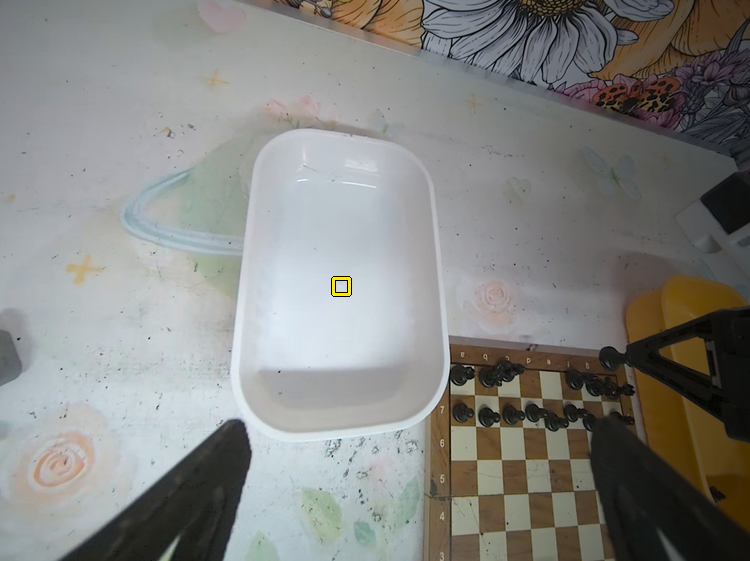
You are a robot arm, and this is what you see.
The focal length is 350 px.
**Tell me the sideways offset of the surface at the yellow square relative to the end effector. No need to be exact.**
Left: 3 inches.

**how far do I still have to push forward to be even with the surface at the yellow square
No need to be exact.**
9 inches.

